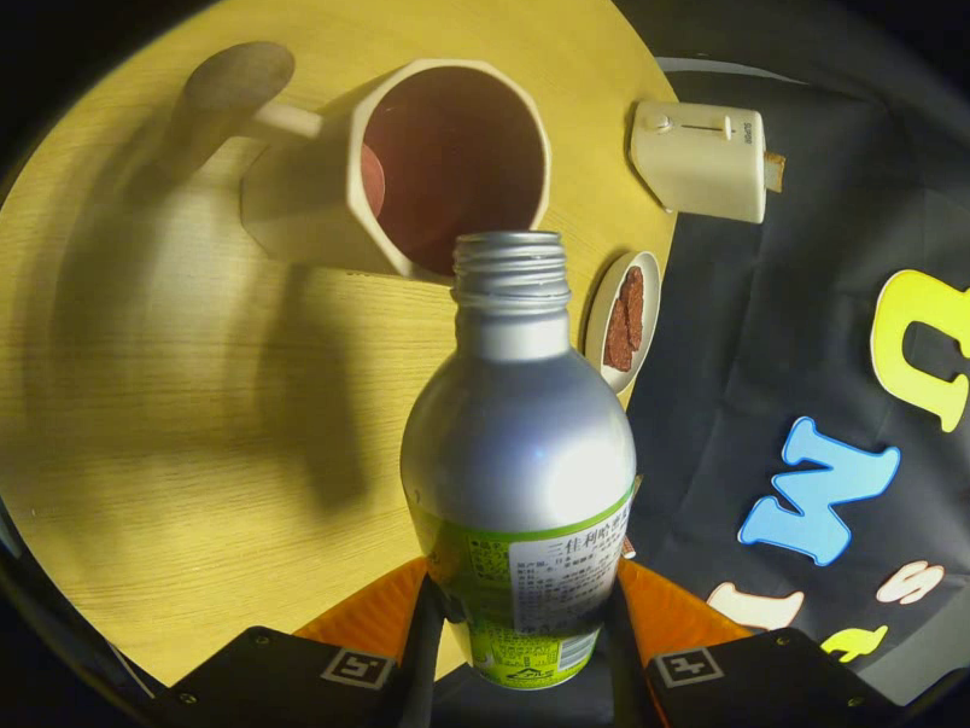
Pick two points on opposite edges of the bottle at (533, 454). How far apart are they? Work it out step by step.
True span ≈ 5.7 cm
Edges: (404, 491), (628, 427)
Apparent span = sqrt((628 - 404)^2 + (491 - 427)^2) = 233 px
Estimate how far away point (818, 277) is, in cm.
55.5
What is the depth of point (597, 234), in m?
0.408
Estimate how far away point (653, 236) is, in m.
0.534
